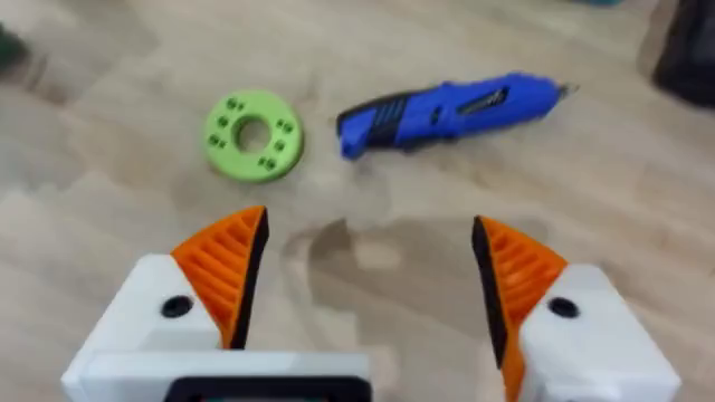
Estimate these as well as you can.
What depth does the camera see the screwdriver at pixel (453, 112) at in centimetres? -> Roughly 35.7 cm.
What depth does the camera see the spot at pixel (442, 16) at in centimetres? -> Roughly 41.3 cm.
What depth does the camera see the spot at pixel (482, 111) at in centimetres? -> Roughly 35.6 cm.
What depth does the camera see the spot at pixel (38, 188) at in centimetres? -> Roughly 39.3 cm.
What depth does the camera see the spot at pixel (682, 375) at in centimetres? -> Roughly 37.8 cm.
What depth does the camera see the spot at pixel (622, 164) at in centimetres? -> Roughly 39.7 cm.
